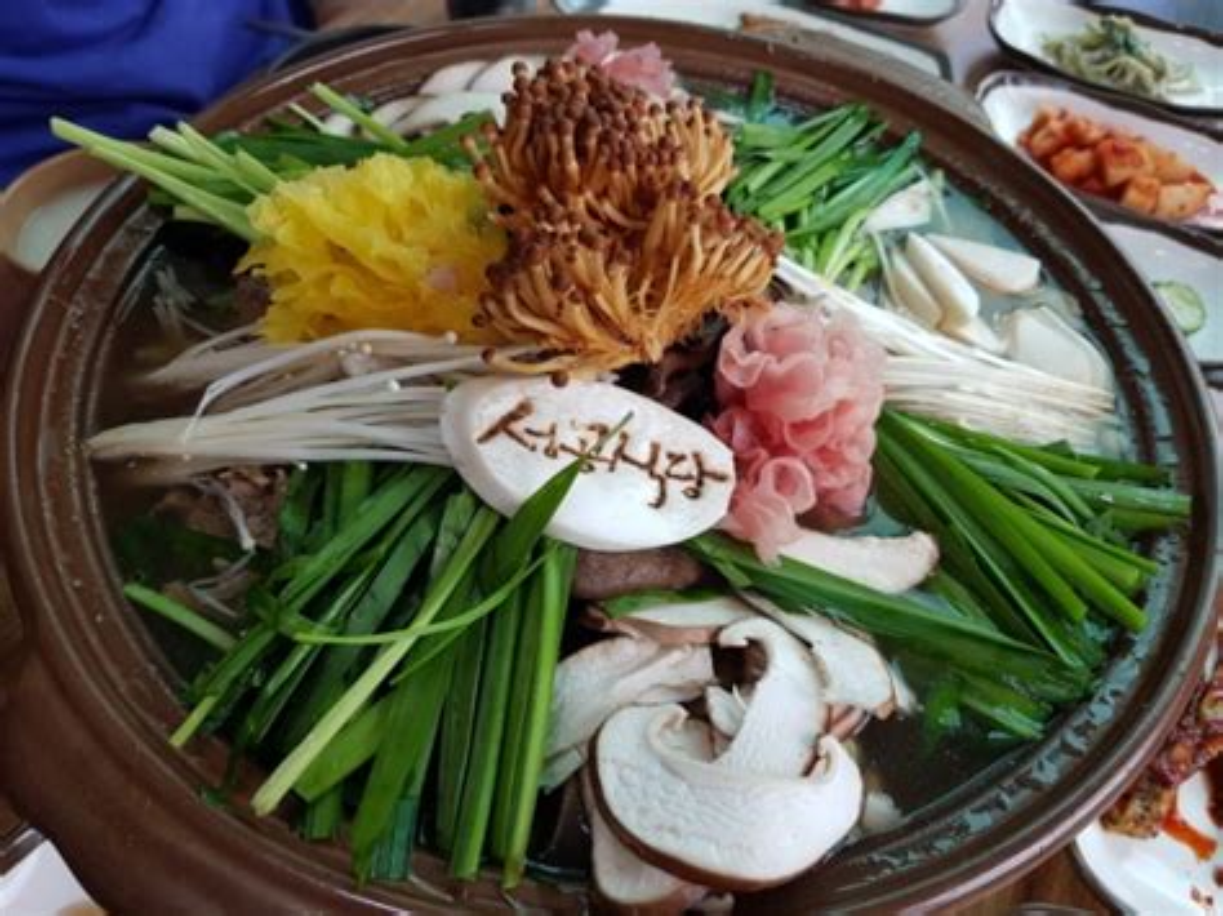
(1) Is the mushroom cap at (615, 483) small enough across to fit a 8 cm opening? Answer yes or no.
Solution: yes
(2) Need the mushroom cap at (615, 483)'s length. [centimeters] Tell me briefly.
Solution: About 8.5 cm.
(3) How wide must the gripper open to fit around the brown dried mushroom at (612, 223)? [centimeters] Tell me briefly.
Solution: 8.7 cm
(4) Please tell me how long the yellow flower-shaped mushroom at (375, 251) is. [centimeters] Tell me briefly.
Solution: It's about 7.9 cm long.
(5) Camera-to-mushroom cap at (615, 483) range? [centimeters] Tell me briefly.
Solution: Its depth is about 53.6 cm.
